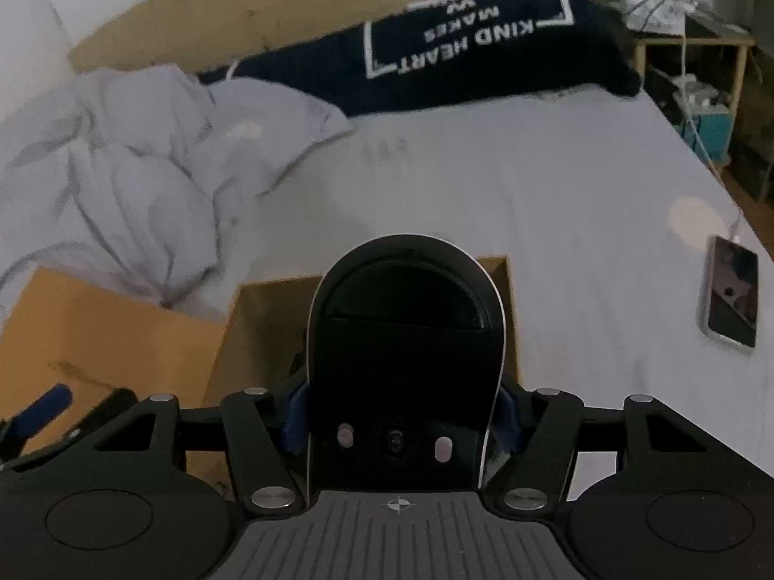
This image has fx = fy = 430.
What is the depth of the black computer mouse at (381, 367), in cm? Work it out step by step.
Real size: about 5.1 cm
Edge pixels: (306, 367), (503, 367)
Size in pixels = 503 - 306 = 197 px
Distance = focal length * real size / size in pixels = 430 * 5.1 / 197 = 11.1 cm
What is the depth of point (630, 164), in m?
0.569
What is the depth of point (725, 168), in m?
1.006
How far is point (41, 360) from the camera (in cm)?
35.9
